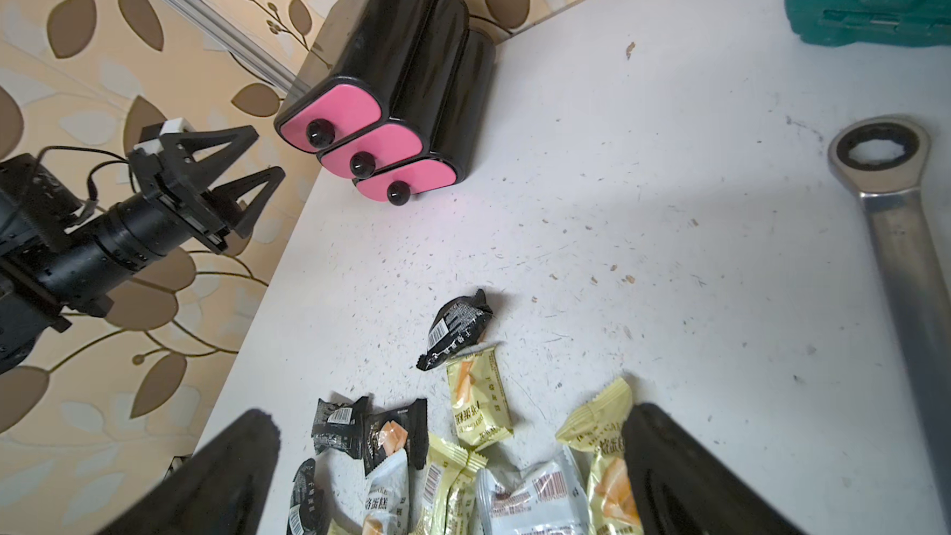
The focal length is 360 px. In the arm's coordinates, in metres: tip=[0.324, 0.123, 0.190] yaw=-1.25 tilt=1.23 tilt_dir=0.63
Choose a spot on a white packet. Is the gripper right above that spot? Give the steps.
White packet: at (386, 520)
Where the gripper would land: (653, 482)
Offset right in the picture: about -0.195 m
Offset up in the picture: about -0.017 m
Picture right, in the arm's axes = (cos(yaw), sin(yaw)) = (cos(-1.25), sin(-1.25)) = (0.315, -0.949)
Picture up, in the arm's axes = (-sin(yaw), cos(yaw)) = (0.949, 0.315)
Move = offset right * picture right + offset up * picture up = -0.195 * (0.315, -0.949) + (-0.017) * (0.949, 0.315) = (-0.078, 0.180) m
New position = tip + move = (0.324, 0.123) + (-0.078, 0.180) = (0.246, 0.303) m
Distance to move = sqrt((-0.078)^2 + 0.180^2) = 0.196 m
Lined up (within 0.02 m)? 0.196 >= 0.02, so no
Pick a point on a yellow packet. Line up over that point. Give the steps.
Yellow packet: at (483, 423)
Where the gripper would land: (653, 482)
Offset right in the picture: about -0.102 m
Offset up in the picture: about 0.037 m
Picture right, in the arm's axes = (cos(yaw), sin(yaw)) = (cos(-1.25), sin(-1.25)) = (0.315, -0.949)
Picture up, in the arm's axes = (-sin(yaw), cos(yaw)) = (0.949, 0.315)
Move = offset right * picture right + offset up * picture up = -0.102 * (0.315, -0.949) + 0.037 * (0.949, 0.315) = (0.003, 0.108) m
New position = tip + move = (0.324, 0.123) + (0.003, 0.108) = (0.327, 0.231) m
Distance to move = sqrt(0.003^2 + 0.108^2) = 0.108 m
Already lined up (within 0.02 m)? 0.108 >= 0.02, so no
